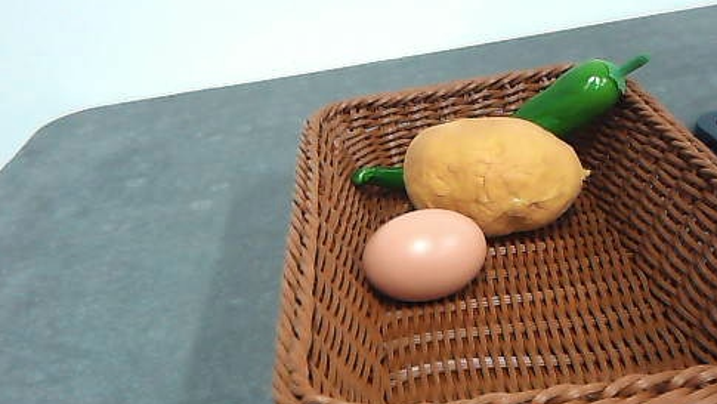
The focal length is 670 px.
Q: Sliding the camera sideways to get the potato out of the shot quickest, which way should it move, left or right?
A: left
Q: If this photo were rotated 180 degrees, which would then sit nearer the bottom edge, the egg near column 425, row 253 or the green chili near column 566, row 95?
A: the green chili
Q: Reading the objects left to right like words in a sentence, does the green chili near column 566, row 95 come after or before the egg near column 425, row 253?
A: after
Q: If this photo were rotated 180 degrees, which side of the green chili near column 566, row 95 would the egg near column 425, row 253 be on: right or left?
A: right
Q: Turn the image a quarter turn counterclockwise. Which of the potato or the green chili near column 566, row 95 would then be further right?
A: the potato
